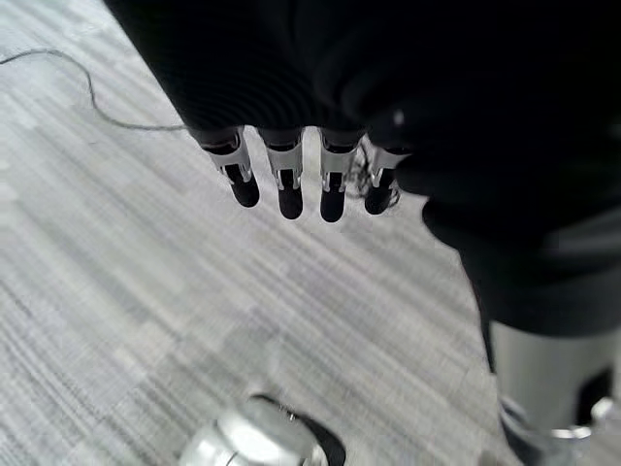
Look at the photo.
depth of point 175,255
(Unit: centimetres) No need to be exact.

61 cm

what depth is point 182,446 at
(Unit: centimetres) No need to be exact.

48 cm

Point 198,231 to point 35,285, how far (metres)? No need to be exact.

0.30 m

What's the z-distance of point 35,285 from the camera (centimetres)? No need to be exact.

55 cm

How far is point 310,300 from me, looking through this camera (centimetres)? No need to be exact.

60 cm

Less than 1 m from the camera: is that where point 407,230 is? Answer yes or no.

Yes

